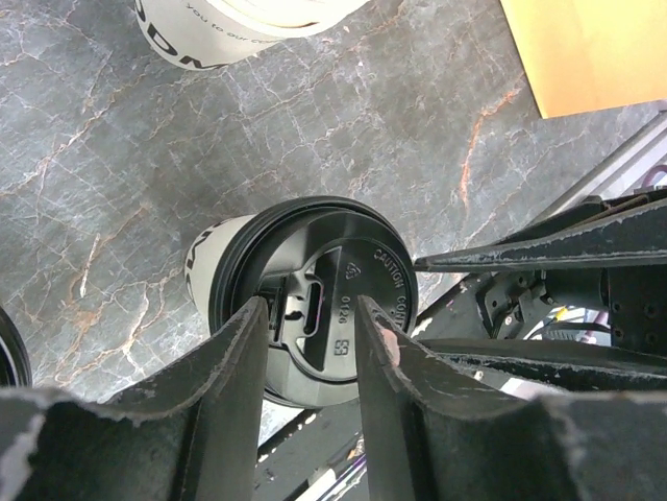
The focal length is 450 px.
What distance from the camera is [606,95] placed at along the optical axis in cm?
37.6

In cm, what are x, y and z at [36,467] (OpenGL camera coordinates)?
(-2.1, -1.5, -3.0)

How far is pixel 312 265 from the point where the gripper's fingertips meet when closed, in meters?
0.02

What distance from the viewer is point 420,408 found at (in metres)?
0.06

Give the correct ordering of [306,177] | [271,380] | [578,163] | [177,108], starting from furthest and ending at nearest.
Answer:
[578,163]
[306,177]
[177,108]
[271,380]

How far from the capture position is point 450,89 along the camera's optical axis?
14.33 inches

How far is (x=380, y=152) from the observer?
0.33m

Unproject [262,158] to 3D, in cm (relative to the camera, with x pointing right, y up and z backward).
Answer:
(-4.5, 5.8, -28.2)

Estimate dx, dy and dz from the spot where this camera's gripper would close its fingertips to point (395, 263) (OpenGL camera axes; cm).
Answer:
(3.4, 1.4, -4.3)

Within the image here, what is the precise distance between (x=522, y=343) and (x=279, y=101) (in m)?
0.21

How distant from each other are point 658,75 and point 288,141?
279 millimetres

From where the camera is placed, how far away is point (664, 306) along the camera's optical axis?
0.16 m

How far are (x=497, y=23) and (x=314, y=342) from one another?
34.5cm

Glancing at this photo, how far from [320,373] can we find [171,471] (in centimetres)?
12.6

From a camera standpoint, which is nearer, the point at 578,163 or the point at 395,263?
the point at 395,263

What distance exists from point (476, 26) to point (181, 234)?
0.959 ft

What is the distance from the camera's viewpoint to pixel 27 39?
0.21 meters

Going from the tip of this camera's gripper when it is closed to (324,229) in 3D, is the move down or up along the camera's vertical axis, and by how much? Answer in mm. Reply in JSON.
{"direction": "up", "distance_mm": 27}

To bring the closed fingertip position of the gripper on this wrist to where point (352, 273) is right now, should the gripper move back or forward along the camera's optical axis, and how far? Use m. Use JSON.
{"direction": "forward", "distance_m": 0.031}

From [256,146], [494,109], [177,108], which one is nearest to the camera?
[177,108]

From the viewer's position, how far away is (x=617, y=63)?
35.4cm

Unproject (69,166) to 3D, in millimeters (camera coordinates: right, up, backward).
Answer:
(-136, 43, -225)

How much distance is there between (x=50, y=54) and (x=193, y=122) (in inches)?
2.98

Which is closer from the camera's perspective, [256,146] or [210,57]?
[210,57]

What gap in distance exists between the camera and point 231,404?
0.266 feet

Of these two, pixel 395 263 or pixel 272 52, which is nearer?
pixel 395 263

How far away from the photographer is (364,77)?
318mm
